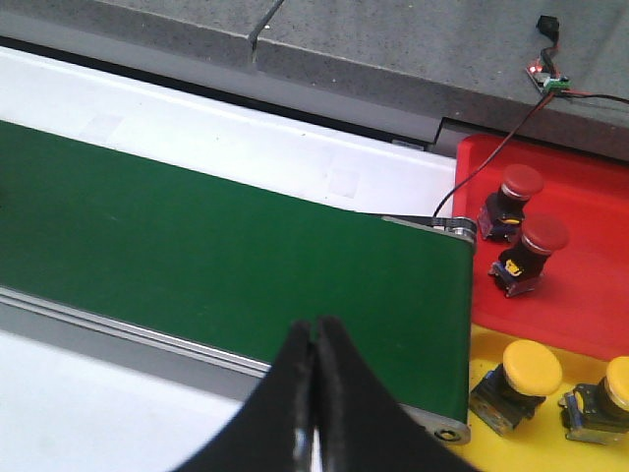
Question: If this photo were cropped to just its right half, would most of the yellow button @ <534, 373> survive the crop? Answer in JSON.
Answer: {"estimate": "yes"}

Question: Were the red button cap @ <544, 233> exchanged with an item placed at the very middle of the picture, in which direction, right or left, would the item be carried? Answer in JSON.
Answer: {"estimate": "right"}

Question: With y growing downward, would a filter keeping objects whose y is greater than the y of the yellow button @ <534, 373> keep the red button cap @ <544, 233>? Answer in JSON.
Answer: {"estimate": "no"}

